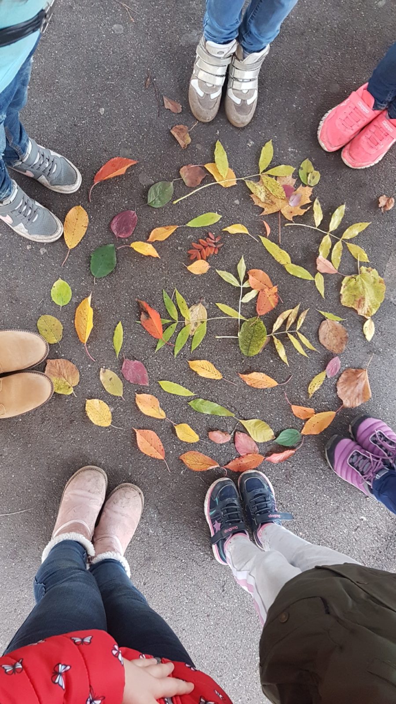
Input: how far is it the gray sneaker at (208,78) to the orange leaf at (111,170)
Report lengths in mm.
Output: 314
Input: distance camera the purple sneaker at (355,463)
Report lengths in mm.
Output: 1105
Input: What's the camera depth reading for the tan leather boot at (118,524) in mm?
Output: 1096
